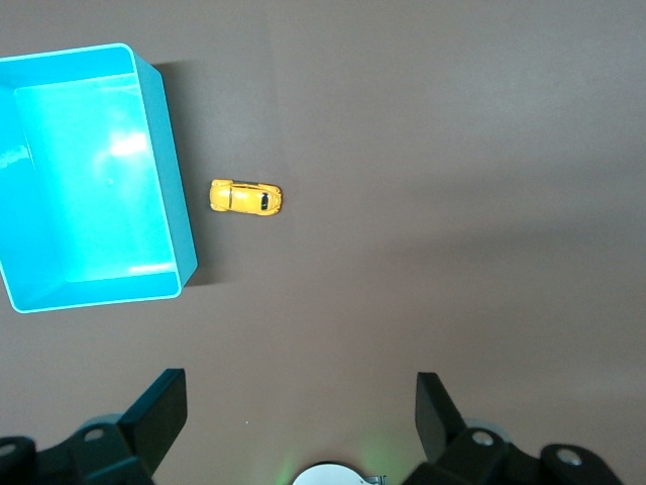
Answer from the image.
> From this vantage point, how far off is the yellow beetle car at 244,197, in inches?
about 22 inches
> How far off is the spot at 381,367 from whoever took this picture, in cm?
about 67 centimeters
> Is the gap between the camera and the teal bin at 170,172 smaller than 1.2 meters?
yes
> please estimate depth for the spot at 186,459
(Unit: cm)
about 72 centimeters
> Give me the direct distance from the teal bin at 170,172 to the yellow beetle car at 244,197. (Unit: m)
about 0.11 meters
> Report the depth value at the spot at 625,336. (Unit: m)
about 0.65 meters
